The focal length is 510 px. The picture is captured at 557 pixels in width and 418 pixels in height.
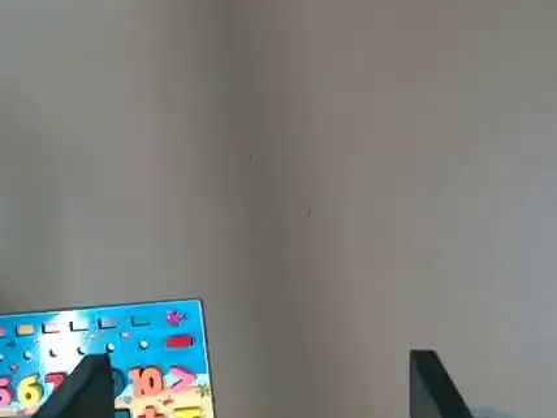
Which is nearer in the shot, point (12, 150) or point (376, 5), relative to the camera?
point (376, 5)

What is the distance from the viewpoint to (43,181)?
0.67 meters

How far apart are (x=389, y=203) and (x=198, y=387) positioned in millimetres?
341

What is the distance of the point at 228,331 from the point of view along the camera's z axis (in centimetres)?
66.2

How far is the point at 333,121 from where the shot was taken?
62.9 centimetres

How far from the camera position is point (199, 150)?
0.65m

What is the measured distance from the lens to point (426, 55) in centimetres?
61.1

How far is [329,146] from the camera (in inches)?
24.90

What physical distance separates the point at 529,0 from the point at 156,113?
1.599 ft

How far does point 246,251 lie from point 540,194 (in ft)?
1.23

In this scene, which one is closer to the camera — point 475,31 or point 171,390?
point 475,31

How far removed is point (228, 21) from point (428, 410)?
0.60 m

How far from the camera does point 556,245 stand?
614 millimetres

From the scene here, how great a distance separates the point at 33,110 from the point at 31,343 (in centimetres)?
30.9

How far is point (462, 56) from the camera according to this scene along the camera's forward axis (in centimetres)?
60.7

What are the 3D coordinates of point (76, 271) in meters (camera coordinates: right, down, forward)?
(-0.266, 0.081, 0.675)

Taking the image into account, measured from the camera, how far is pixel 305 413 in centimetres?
66.0

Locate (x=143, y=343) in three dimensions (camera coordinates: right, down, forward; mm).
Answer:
(-175, 174, 671)

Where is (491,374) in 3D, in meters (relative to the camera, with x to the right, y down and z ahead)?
(0.266, 0.206, 0.633)

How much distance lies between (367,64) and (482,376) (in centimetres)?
41.7
